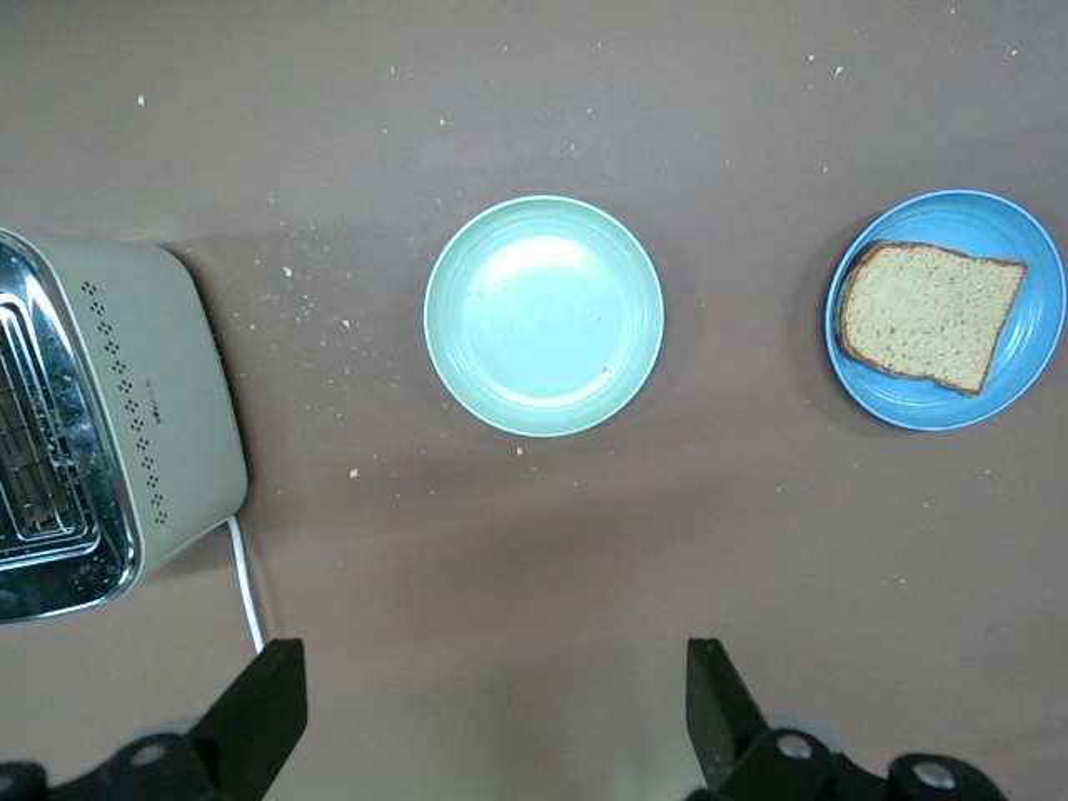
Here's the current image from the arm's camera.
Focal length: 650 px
**Using the slice as the anchor, which vertical direction in the image is the toaster? Answer up or down.**
down

**For the slice, the stationary target, which direction must the toaster be moved horizontally in the image?**
right

**In this wrist photo, which way must the blue plate near <980, 224> be shifted sideways to sit at the horizontal centre?**
left

**Does the slice come in narrower than 7 cm?**
Nope.

